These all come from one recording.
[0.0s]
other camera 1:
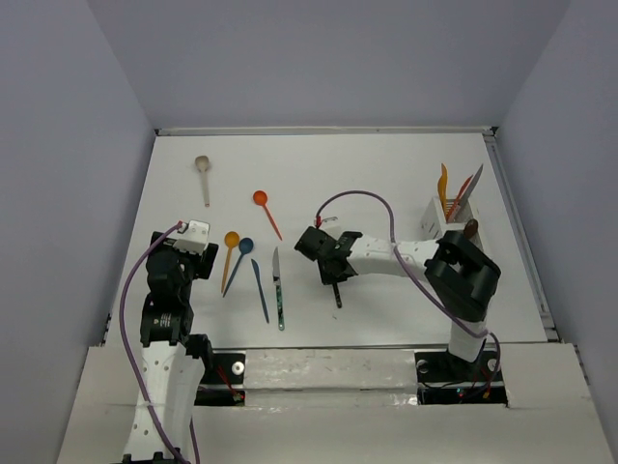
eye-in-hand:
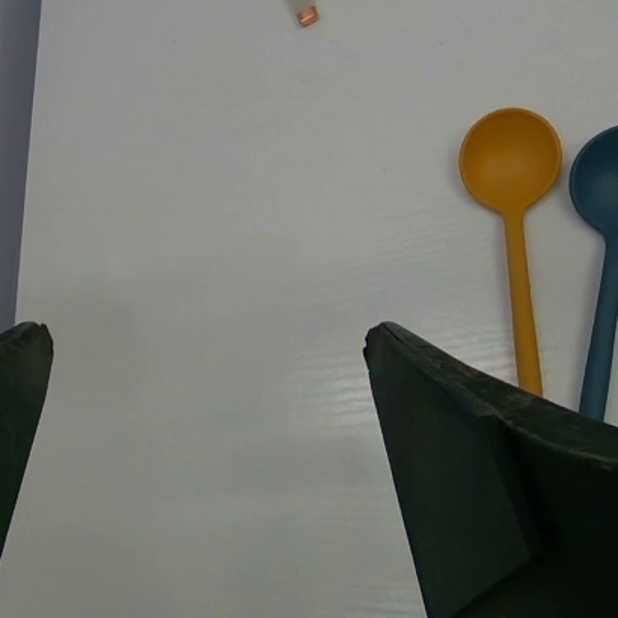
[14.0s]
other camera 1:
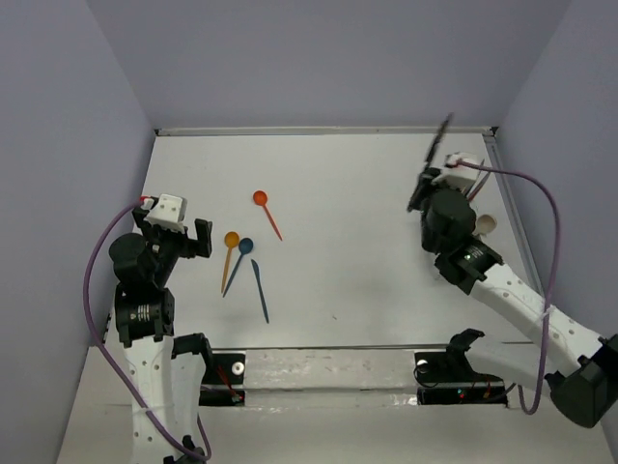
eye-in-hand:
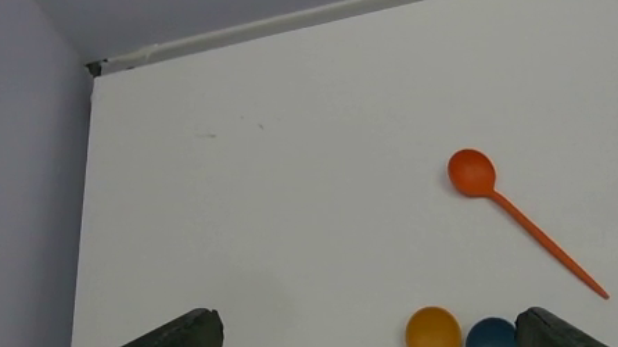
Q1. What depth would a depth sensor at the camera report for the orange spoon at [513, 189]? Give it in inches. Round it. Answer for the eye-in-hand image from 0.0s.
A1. I'd say 10 inches.

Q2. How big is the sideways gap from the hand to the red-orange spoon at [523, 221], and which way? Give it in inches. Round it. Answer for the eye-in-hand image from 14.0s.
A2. It's 5 inches to the right.

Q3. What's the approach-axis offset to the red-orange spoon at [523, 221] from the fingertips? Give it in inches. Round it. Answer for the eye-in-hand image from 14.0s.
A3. 9 inches or so.

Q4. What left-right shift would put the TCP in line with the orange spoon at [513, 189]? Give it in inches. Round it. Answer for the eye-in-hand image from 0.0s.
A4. Probably 5 inches to the right.

